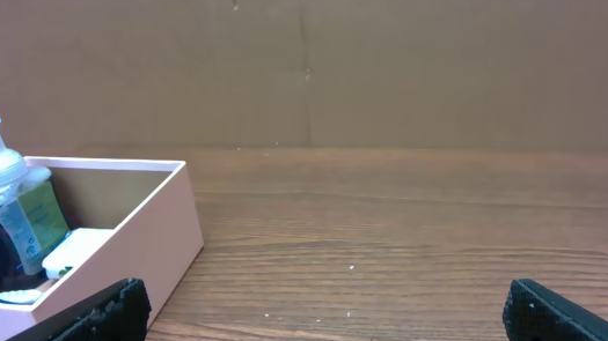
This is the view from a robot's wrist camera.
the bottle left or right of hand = Left.
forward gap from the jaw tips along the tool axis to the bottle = 21cm.
